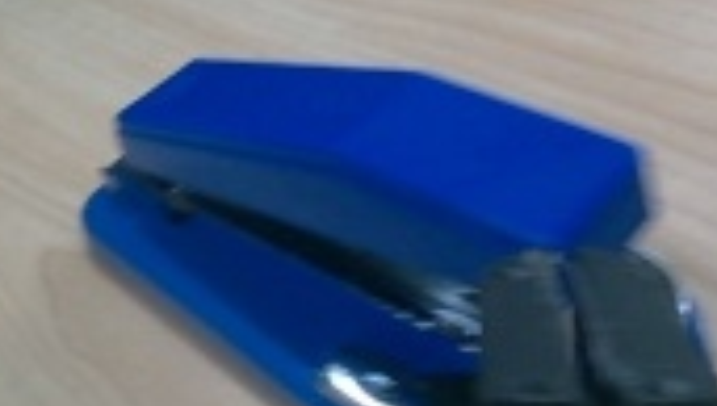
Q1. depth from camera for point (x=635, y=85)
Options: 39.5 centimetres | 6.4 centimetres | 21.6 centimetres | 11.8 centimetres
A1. 21.6 centimetres

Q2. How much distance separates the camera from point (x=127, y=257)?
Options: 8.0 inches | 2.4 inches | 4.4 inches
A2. 8.0 inches

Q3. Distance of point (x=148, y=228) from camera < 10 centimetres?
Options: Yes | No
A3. No

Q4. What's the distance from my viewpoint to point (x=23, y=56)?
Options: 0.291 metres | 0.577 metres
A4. 0.291 metres

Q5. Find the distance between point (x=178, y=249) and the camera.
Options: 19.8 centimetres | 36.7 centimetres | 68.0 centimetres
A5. 19.8 centimetres

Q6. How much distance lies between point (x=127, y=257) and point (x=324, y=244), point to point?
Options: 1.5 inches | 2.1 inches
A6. 2.1 inches

